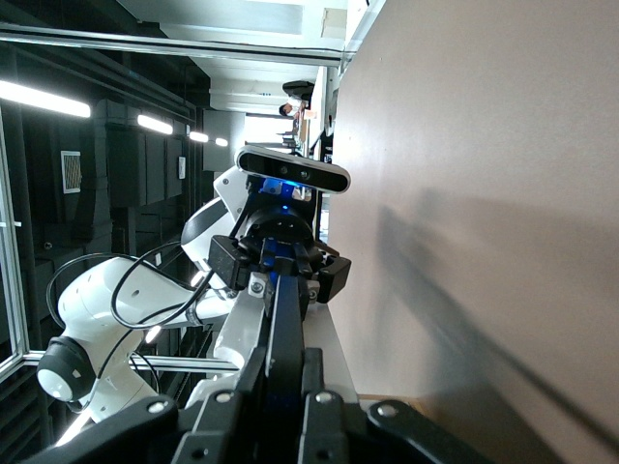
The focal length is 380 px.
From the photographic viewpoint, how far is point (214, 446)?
9.0 cm

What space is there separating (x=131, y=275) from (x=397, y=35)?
531 mm

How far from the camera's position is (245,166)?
325mm

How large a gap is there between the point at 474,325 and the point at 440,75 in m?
0.246

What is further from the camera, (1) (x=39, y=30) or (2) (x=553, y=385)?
(1) (x=39, y=30)

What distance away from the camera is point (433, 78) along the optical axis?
0.395 meters

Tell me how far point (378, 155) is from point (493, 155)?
1.207 ft

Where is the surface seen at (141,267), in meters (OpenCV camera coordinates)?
(-0.258, 0.051, 0.564)

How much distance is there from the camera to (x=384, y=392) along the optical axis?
1.707ft

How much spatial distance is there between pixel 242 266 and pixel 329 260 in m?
0.078

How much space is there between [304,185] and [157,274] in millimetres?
345

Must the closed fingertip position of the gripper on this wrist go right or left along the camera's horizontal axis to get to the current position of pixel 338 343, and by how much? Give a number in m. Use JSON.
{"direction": "right", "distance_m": 0.027}

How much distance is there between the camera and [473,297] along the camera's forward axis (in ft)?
0.944

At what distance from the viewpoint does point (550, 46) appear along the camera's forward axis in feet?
0.698

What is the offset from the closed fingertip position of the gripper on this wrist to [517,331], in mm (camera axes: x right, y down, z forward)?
(139, 1, 67)

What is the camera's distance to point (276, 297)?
20.6cm

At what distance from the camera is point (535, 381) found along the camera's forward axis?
0.696 ft

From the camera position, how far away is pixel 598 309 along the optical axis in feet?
0.562

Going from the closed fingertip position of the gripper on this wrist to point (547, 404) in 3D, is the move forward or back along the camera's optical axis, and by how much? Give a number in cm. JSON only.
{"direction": "forward", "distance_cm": 3.7}

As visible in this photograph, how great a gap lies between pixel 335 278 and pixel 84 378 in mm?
539

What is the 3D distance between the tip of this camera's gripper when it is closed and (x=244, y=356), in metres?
0.056

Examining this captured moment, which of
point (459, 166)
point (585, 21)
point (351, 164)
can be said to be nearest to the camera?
point (585, 21)

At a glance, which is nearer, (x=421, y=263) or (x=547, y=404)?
(x=547, y=404)

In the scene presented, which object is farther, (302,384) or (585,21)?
(585,21)

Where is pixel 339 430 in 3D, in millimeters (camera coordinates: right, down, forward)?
(7, 53, 99)

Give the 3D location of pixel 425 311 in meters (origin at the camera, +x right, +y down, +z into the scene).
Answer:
(0.117, 0.081, 0.387)

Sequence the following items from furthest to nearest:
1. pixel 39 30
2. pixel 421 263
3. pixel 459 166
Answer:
pixel 39 30 → pixel 421 263 → pixel 459 166
